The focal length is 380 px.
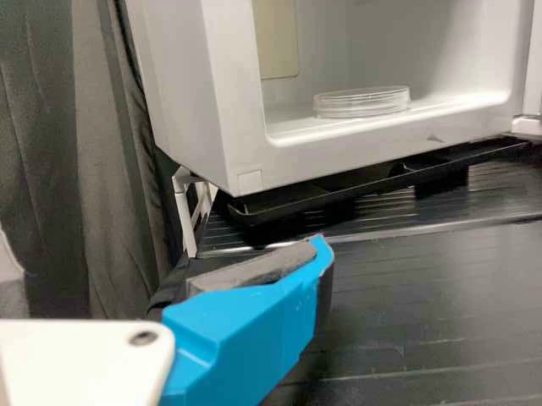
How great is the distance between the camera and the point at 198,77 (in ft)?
0.875

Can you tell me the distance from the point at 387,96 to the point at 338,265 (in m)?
0.179

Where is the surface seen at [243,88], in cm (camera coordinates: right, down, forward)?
(-1.6, -7.3, 25.0)

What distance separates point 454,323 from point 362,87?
44.4cm

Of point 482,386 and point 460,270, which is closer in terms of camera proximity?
point 482,386

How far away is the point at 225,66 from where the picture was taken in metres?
0.242

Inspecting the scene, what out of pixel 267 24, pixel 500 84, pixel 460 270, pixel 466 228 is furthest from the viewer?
pixel 267 24

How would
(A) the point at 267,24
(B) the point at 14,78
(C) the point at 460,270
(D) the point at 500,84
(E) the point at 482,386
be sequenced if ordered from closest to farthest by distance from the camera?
(E) the point at 482,386
(C) the point at 460,270
(D) the point at 500,84
(A) the point at 267,24
(B) the point at 14,78

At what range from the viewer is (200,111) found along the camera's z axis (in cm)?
28.0

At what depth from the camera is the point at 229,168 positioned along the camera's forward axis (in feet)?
0.862

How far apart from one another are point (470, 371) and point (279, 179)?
0.556 feet

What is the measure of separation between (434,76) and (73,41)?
22.76 inches

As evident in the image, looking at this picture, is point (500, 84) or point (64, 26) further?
point (64, 26)

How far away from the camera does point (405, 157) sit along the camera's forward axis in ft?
1.107

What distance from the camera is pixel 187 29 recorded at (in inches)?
10.29

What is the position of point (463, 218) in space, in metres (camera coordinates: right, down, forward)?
(0.144, 0.014, 0.283)

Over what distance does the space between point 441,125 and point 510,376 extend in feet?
0.807

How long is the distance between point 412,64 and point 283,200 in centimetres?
29.3

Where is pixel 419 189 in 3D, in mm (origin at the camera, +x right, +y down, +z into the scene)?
(140, -10, 354)

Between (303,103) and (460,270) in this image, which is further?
(303,103)

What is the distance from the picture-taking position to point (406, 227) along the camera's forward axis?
0.280 m

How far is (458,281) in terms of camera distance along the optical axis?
20.8cm

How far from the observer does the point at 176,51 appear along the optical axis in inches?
11.68
